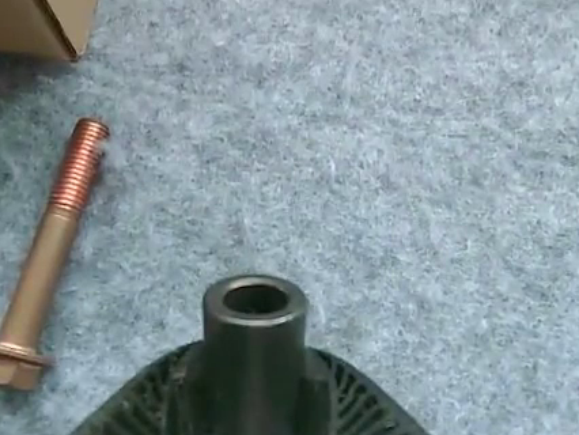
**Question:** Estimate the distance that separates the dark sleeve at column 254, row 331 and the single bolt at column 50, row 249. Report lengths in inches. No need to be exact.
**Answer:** Approximately 3 in.

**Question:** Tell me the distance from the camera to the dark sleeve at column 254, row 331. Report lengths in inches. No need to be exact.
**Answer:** It's about 4 in away.

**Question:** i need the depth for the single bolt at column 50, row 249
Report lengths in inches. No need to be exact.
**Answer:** Depth: 6 in.

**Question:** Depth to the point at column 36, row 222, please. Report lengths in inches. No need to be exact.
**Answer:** About 7 in from the camera.

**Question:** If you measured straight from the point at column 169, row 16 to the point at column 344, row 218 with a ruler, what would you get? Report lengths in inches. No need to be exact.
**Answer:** ~3 in

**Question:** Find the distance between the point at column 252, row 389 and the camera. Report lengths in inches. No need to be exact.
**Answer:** 4 in.

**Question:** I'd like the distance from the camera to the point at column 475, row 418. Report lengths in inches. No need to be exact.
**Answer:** 7 in or so.

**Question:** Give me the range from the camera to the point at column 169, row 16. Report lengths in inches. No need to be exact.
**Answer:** The camera is 8 in from the point at column 169, row 16.

